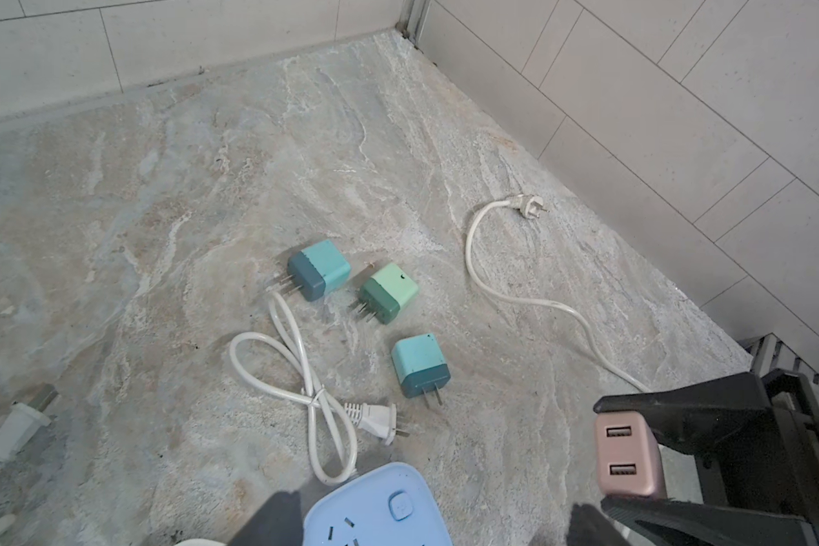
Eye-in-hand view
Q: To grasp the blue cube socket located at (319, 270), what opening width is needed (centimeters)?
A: approx. 4.9 centimeters
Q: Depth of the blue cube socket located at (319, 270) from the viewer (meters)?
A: approx. 0.400 meters
